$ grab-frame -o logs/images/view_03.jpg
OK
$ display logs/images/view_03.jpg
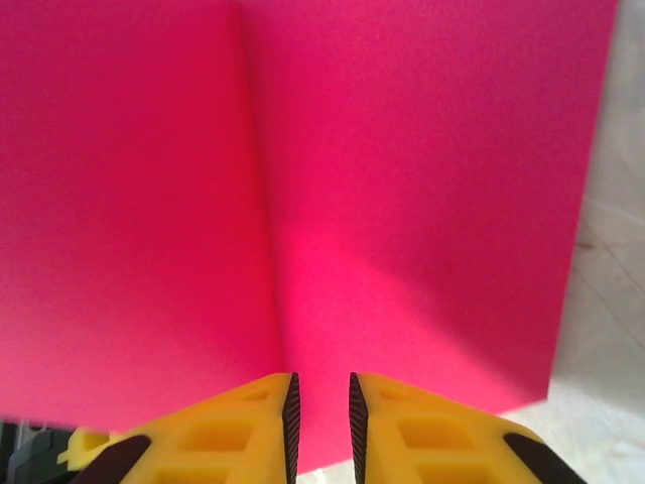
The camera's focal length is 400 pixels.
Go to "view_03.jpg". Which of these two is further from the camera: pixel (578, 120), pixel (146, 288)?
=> pixel (146, 288)
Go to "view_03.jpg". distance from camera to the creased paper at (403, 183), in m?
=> around 0.096 m
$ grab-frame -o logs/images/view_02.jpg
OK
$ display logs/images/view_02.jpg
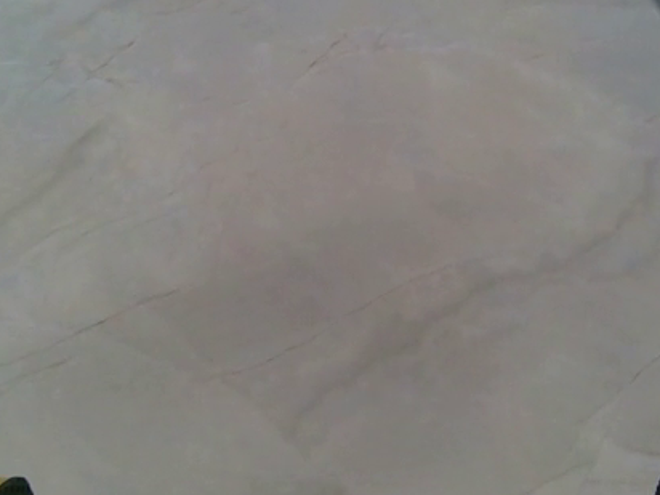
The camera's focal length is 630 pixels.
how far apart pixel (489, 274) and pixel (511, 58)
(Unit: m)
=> around 0.097 m
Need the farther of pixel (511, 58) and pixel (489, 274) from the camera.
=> pixel (511, 58)
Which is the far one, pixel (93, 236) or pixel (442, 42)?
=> pixel (442, 42)
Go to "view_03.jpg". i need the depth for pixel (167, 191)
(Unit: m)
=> around 0.102 m
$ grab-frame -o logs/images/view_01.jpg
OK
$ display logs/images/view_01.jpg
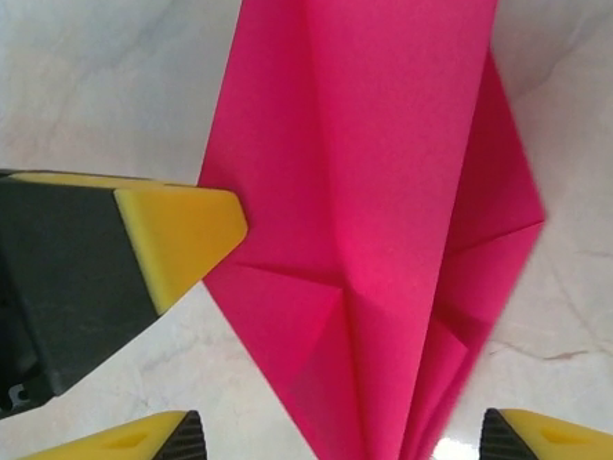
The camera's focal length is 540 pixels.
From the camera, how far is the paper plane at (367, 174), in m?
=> around 0.154 m
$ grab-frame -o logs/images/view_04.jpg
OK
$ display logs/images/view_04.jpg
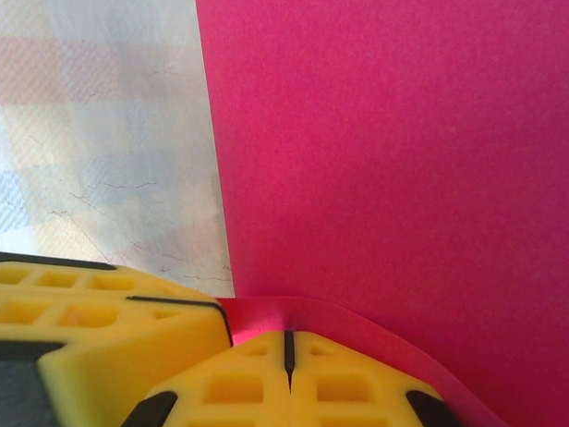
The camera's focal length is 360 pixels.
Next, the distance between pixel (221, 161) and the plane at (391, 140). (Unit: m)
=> around 0.046 m
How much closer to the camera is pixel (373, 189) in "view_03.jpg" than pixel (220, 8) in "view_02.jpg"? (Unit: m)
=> 0.154 m
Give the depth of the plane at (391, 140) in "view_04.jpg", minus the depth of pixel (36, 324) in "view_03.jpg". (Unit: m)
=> -0.026 m
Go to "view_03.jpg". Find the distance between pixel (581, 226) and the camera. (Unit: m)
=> around 0.078 m
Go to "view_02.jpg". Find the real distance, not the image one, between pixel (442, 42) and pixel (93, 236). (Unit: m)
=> around 0.155 m
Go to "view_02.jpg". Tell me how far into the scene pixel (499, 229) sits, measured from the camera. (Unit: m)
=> around 0.225 m
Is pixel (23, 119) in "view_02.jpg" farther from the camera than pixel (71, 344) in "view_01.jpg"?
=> yes
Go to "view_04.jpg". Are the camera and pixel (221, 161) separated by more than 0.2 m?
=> no
